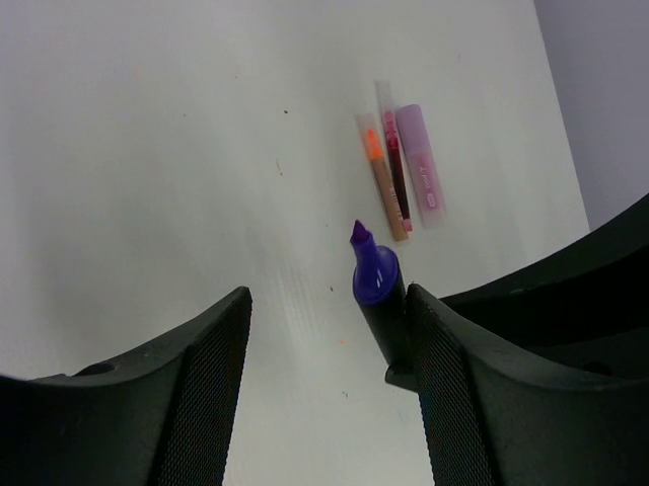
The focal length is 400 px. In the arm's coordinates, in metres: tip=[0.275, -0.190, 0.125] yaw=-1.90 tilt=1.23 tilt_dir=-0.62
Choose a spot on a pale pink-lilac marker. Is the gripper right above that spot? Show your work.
Pale pink-lilac marker: pixel (413, 134)
Spot straight below the gripper: (325, 294)
Offset right in the image ≈ 0.175 m
Offset up in the image ≈ 0.171 m
Image right, in the arm's axes = (cos(yaw), sin(yaw)) = (cos(-1.90), sin(-1.90)) = (-0.323, -0.946)
Image up, in the arm's axes = (-sin(yaw), cos(yaw)) = (0.946, -0.323)
Move = offset right · image right + offset up · image up = 0.175 · (-0.323, -0.946) + 0.171 · (0.946, -0.323) = (0.105, -0.221) m
Target = tip + move = (0.275, -0.190) + (0.105, -0.221) = (0.380, -0.411) m
Distance to move = √(0.105² + (-0.221)²) = 0.245 m
Lined up (within 0.02 m)? 0.245 ≥ 0.02, so no
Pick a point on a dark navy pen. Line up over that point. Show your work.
Dark navy pen: pixel (377, 282)
Spot straight below the gripper: (325, 294)
Offset right in the image ≈ 0.004 m
Offset up in the image ≈ 0.001 m
Image right, in the arm's axes = (cos(yaw), sin(yaw)) = (cos(-1.90), sin(-1.90)) = (-0.323, -0.946)
Image up, in the arm's axes = (-sin(yaw), cos(yaw)) = (0.946, -0.323)
Move = offset right · image right + offset up · image up = 0.004 · (-0.323, -0.946) + 0.001 · (0.946, -0.323) = (0.000, -0.004) m
Target = tip + move = (0.275, -0.190) + (0.000, -0.004) = (0.275, -0.194) m
Distance to move = √(0.000² + (-0.004)²) = 0.004 m
Already lined up (within 0.02 m)? 0.004 < 0.02, so yes
